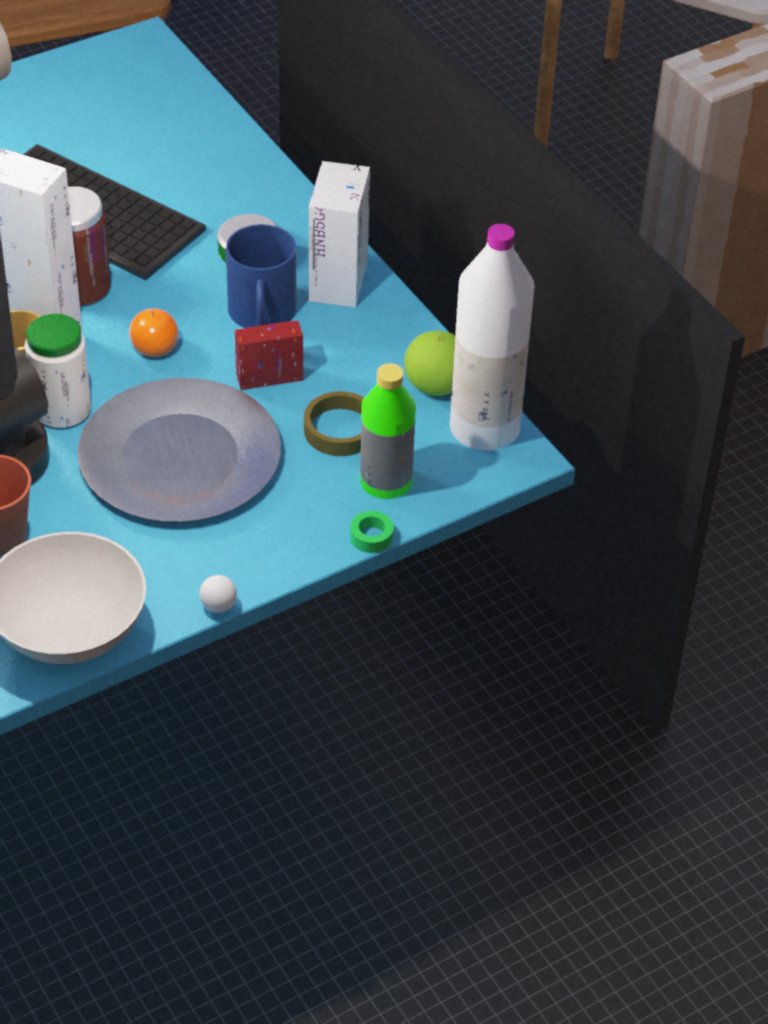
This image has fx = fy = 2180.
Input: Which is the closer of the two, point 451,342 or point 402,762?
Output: Between point 451,342 and point 402,762, the one more in the foreground is point 451,342.
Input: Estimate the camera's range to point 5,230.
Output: The distance from the camera to point 5,230 is 266 centimetres.
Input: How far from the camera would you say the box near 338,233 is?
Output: From the lens, the box near 338,233 is about 278 centimetres away.
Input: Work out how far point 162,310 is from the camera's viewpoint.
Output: In camera coordinates, point 162,310 has a depth of 278 centimetres.
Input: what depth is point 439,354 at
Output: The depth of point 439,354 is 271 centimetres.
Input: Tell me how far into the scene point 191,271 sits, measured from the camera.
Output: Point 191,271 has a depth from the camera of 291 centimetres.
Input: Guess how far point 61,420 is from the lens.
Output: The z-distance from the camera to point 61,420 is 269 centimetres.
